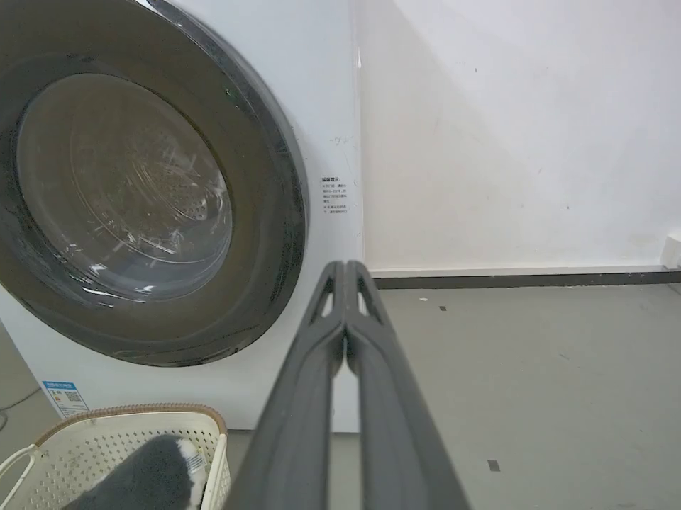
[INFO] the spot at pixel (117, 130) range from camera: 45.0 centimeters.
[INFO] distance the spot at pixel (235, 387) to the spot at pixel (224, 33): 52.0 centimeters.
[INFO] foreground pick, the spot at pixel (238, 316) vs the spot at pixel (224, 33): The spot at pixel (224, 33).
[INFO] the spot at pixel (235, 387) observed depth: 59.5 centimeters.
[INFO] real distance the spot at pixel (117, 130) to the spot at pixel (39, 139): 10.6 centimeters.
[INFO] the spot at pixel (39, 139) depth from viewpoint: 44.6 centimeters.
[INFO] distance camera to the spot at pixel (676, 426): 61.2 centimeters.
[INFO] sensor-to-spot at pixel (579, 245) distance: 97.8 centimeters.
